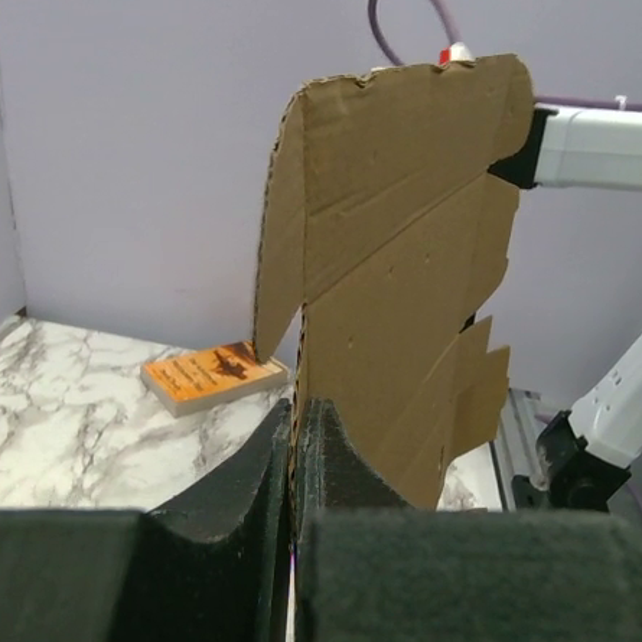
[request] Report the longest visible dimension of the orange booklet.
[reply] It's about 0.181 m long.
